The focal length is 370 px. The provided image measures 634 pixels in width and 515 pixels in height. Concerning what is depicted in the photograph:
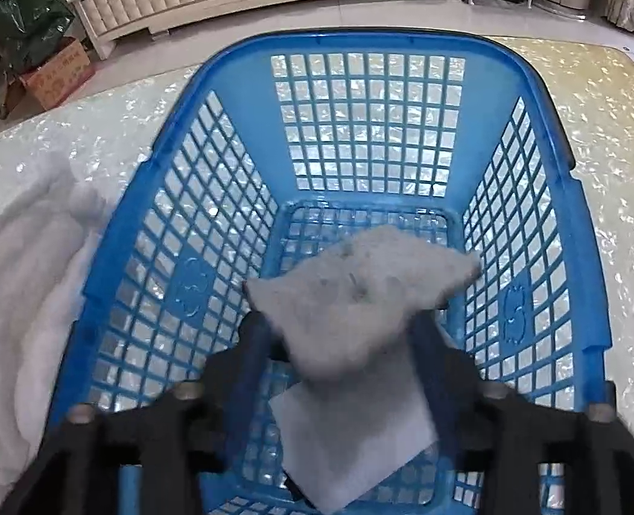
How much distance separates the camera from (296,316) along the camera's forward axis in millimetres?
144

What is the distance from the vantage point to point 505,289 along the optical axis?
153mm

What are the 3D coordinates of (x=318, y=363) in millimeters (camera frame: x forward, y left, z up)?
(129, 0, -38)

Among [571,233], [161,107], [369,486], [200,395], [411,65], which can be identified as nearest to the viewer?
[200,395]

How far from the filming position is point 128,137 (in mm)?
354

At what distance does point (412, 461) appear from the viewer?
0.178 meters

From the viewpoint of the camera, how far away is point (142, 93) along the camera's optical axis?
39.2cm

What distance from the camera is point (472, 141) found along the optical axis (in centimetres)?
18.9

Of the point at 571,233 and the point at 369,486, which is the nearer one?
the point at 571,233

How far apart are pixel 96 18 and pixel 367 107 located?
5.599 ft

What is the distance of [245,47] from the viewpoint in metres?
0.172

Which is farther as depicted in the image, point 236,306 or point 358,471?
point 236,306

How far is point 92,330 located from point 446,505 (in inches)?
7.44

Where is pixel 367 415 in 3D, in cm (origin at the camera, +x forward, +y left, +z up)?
(13.4, -1.9, -6.2)

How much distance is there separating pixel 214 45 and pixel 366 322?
1408mm

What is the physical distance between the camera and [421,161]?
22.1 cm

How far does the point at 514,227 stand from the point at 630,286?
0.151 metres
